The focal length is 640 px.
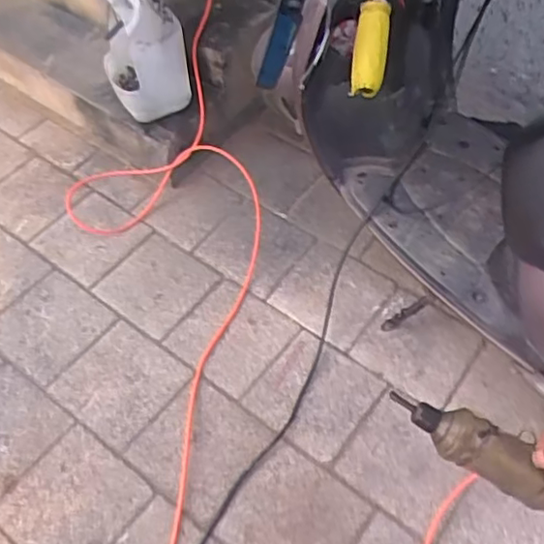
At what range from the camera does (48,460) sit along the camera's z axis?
53.91 inches

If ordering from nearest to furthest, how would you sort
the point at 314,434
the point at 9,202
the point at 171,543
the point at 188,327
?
the point at 171,543 → the point at 314,434 → the point at 188,327 → the point at 9,202

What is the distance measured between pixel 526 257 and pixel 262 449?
26.45 inches

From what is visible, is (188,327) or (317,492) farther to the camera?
(188,327)

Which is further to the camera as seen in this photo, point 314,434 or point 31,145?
point 31,145

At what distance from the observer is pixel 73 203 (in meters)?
1.715

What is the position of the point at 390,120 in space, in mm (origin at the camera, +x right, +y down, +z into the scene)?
(259, -331, 1389)

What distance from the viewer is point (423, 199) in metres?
1.433

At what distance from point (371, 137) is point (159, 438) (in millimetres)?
811

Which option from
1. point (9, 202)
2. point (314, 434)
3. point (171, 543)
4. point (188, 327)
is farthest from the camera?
point (9, 202)

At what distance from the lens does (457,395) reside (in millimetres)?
1450

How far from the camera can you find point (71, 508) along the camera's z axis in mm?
1307

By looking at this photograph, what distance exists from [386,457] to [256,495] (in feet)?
0.944

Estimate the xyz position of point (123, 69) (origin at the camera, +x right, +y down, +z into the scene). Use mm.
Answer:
(-377, -515, 1610)

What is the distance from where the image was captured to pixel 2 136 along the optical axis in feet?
6.158

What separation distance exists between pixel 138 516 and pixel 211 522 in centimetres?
14.6

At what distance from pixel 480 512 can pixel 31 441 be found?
37.30 inches

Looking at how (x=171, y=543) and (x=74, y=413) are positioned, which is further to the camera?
(x=74, y=413)

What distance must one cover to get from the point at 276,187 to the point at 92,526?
37.61 inches

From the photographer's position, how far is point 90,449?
1.376m

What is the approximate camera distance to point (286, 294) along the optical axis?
1.589 meters

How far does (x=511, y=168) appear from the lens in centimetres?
109.8

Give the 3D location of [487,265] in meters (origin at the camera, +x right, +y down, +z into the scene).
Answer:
(0.448, -0.013, 1.331)
